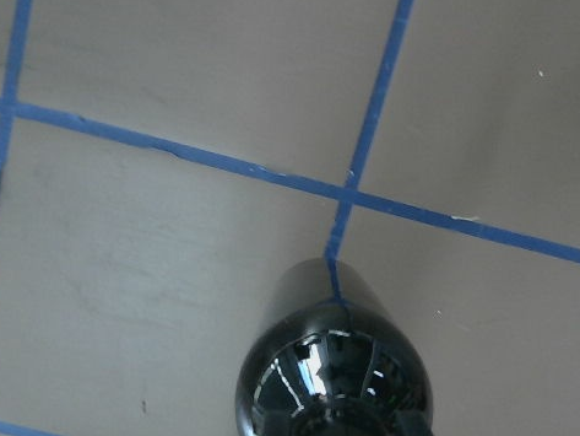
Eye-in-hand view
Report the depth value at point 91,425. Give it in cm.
43 centimetres

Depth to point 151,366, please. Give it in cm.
42 centimetres

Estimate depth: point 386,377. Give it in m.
0.19 metres

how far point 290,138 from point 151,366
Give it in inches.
8 inches

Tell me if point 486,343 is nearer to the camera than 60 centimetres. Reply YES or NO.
YES

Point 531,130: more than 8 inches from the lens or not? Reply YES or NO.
YES

